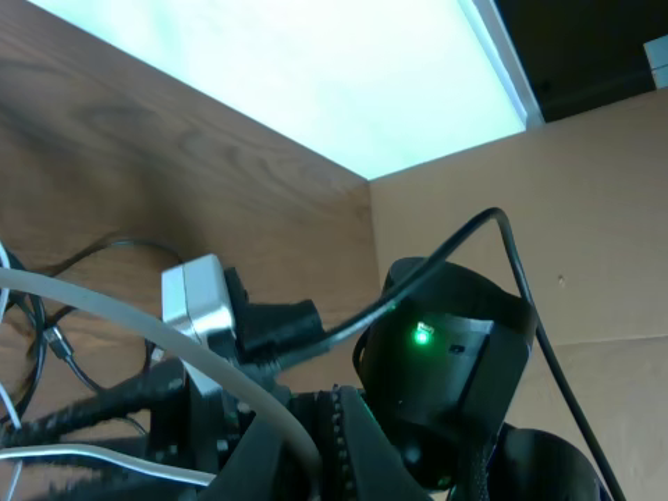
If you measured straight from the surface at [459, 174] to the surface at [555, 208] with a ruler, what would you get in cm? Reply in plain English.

Going straight from the surface at [459, 174] to the surface at [555, 208] covers 19.8 cm.

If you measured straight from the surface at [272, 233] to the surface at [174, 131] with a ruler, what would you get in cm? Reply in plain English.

Going straight from the surface at [272, 233] to the surface at [174, 131] covers 21.8 cm.

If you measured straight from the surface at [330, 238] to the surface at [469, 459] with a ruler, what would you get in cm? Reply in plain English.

Going straight from the surface at [330, 238] to the surface at [469, 459] covers 68.5 cm.

